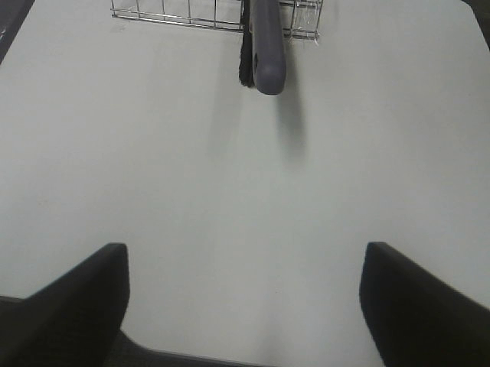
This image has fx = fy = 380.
**Question:** Before grasping the brush handle, what lateral and vertical alignment move is needed (cm)? A rough figure will do. Format: JSON Positive means left and up.
**Answer:** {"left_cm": -2, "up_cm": 7}

**Question:** How far in front of the tool tip does the brush handle sit along the gripper's pointing direction, ignoring sideways offset (cm)? A rough figure will do. Format: JSON
**Answer:** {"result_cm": 25}

